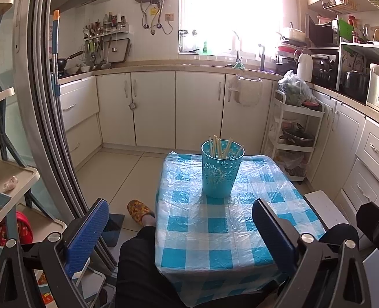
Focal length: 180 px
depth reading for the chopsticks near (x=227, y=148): 567 mm.
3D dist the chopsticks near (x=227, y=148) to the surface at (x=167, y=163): 262 mm.
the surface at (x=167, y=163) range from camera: 710 mm.
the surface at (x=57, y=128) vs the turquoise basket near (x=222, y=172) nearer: The surface at (x=57, y=128).
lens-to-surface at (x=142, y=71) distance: 1231 mm.
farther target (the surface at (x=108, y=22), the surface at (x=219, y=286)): The surface at (x=108, y=22).
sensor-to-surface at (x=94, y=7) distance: 1298 mm.
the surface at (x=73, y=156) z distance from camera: 1174 mm.
